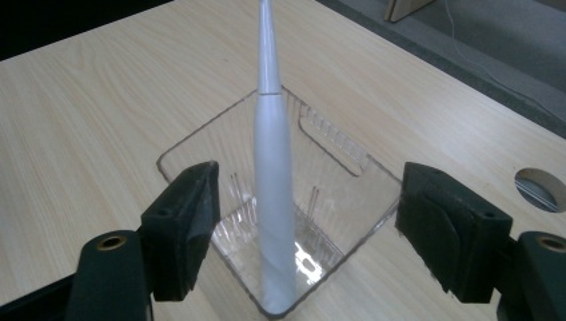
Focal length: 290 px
Can the camera see the white toothbrush right now? -> yep
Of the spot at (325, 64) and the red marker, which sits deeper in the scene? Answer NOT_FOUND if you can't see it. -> NOT_FOUND
